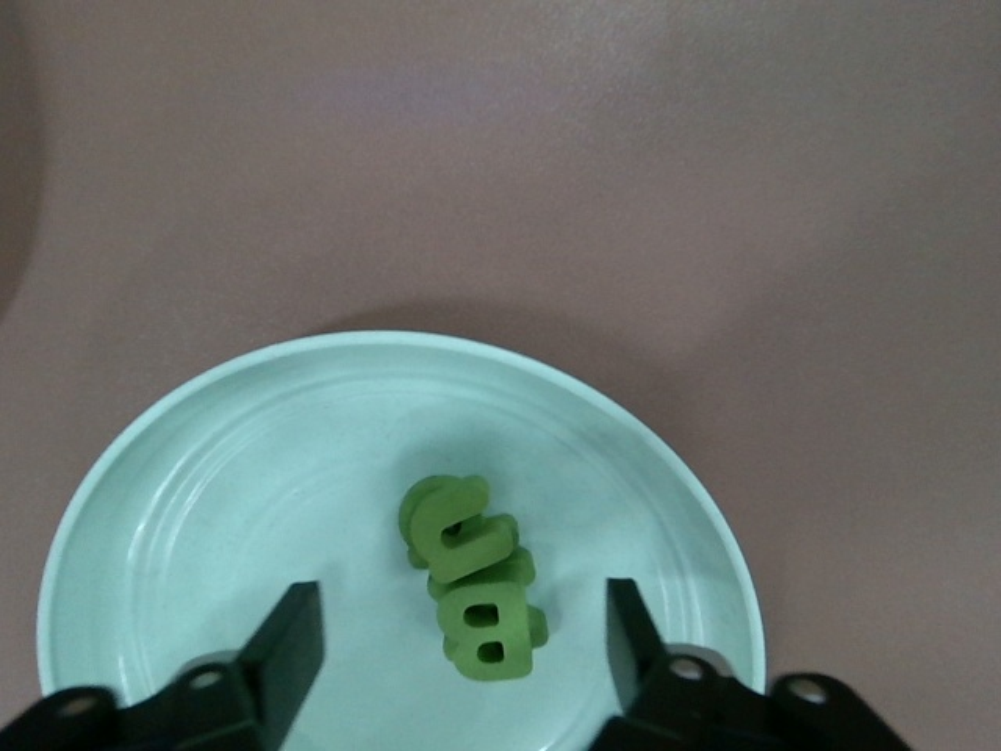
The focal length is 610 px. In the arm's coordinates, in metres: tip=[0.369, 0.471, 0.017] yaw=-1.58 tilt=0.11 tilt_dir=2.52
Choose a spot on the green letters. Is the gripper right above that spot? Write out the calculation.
Green letters: at (474, 595)
Where the gripper would land: (464, 597)
Gap right in the picture ≈ 0.003 m
Gap up in the picture ≈ 0.001 m
Picture right, in the arm's axes = (cos(yaw), sin(yaw)) = (cos(-1.58), sin(-1.58)) = (-0.009, -1.000)
Picture up, in the arm's axes = (-sin(yaw), cos(yaw)) = (1.000, -0.009)
Move = gap right · picture right + gap up · picture up = 0.003 · (-0.009, -1.000) + 0.001 · (1.000, -0.009) = (0.001, -0.003) m
Target = tip + move = (0.369, 0.471) + (0.001, -0.003) = (0.370, 0.468) m
Distance to move = √(0.001² + (-0.003)²) = 0.003 m
Lined up (within 0.02 m)? 0.003 < 0.02, so yes
